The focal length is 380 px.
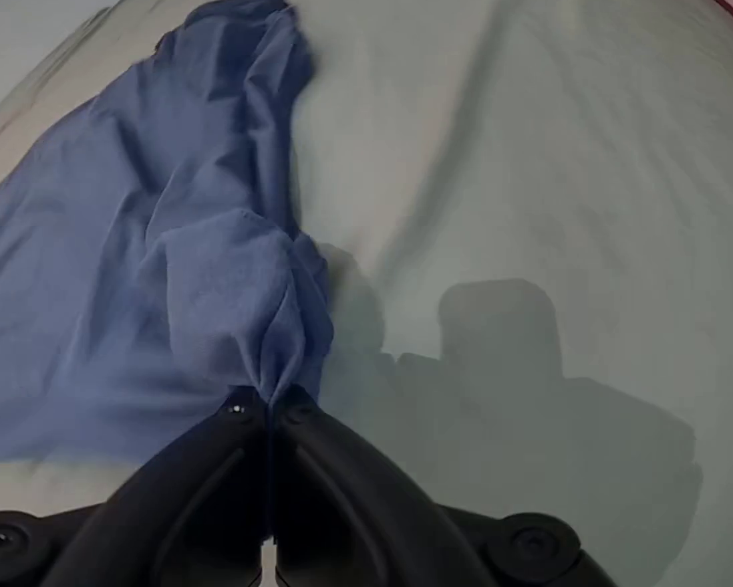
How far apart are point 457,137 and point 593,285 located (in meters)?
0.11

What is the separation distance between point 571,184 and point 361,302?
123mm

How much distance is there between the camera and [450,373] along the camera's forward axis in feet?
0.53

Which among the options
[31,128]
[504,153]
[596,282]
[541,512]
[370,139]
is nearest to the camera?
[541,512]

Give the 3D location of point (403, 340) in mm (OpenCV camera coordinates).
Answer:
(17, 21, 173)

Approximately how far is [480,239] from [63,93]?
0.77 meters

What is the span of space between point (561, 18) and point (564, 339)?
23.4 centimetres

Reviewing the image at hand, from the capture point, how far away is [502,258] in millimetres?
174

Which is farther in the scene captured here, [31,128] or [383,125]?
[31,128]

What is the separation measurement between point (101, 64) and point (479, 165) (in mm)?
676

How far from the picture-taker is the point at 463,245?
7.14 inches

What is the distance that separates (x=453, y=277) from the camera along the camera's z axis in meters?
0.18

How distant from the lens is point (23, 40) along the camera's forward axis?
2.119 ft

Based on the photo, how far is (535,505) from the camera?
0.440ft

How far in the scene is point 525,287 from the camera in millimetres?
167

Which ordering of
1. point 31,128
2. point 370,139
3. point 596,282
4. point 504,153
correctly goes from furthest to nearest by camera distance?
point 31,128
point 370,139
point 504,153
point 596,282

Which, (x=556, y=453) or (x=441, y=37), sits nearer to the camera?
(x=556, y=453)

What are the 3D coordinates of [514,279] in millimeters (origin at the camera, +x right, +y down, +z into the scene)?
(68, -5, 169)

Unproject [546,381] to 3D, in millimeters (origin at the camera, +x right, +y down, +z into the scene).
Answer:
(77, 38, 151)

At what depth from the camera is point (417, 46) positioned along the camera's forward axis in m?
0.24

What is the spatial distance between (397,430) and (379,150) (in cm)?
15.2

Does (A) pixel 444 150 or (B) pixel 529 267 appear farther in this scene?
(A) pixel 444 150

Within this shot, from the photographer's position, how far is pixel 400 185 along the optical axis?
202 mm
